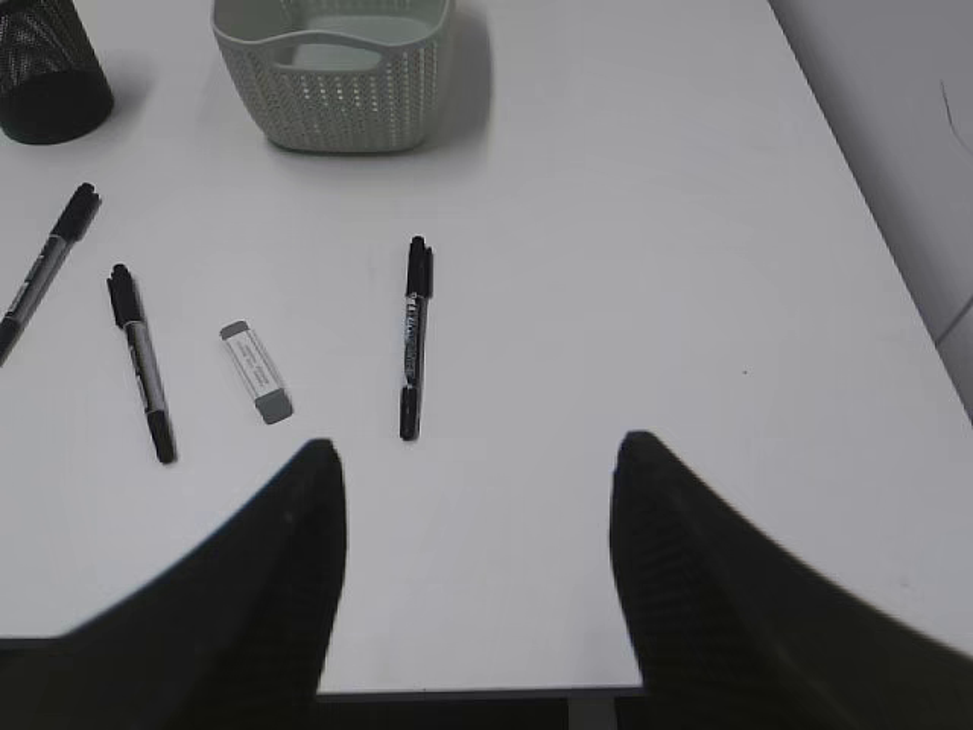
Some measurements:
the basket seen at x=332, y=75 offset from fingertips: 8.3 cm left / 3.0 cm up / 37.8 cm forward
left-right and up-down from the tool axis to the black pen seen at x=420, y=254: 3.1 cm left / 6.6 cm down
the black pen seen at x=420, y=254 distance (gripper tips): 33.5 cm
